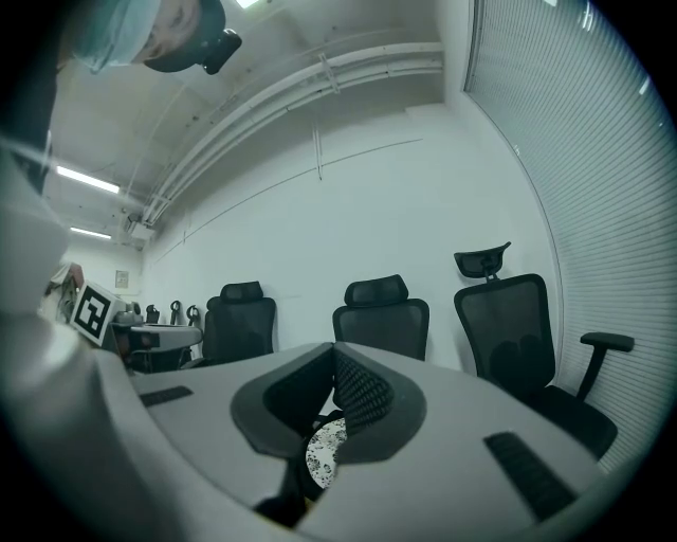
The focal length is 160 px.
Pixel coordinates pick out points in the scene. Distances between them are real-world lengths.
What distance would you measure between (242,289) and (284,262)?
1.350 feet

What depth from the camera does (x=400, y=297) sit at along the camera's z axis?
775mm

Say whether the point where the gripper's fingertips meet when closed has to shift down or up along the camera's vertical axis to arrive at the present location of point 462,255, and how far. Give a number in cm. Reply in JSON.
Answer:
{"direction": "up", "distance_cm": 11.5}

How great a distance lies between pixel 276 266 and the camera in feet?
4.100

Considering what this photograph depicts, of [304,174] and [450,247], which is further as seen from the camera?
[304,174]

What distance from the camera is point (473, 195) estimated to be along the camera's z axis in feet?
2.686

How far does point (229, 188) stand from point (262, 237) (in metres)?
1.051

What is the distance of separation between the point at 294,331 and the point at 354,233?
842 millimetres

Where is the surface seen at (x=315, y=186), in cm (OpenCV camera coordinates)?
(-17.4, -66.1, 122.6)

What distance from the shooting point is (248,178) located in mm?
1561

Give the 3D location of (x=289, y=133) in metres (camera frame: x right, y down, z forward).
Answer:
(-0.542, -1.518, 1.470)

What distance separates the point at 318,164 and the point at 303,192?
0.946 ft

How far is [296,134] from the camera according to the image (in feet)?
4.673

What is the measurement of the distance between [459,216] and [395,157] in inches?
25.24

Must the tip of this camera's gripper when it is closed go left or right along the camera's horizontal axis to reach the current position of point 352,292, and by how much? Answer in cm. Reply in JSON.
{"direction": "right", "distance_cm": 9.7}

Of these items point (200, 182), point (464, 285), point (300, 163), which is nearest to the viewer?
point (464, 285)

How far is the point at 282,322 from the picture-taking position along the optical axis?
1.176 m

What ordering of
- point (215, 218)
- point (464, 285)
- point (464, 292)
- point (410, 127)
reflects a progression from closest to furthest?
1. point (464, 292)
2. point (464, 285)
3. point (410, 127)
4. point (215, 218)

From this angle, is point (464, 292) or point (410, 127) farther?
point (410, 127)

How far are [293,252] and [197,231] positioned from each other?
1.792 meters

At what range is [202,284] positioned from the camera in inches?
63.23

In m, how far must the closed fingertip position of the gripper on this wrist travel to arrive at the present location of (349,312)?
0.807

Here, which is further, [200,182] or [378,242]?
[200,182]

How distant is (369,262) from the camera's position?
1019 mm

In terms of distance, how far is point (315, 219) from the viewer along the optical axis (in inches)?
46.67

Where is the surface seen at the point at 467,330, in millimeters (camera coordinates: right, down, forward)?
(563, 274, 555)

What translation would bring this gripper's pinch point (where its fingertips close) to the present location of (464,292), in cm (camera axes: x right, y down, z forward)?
(60.3, 6.5, 52.0)
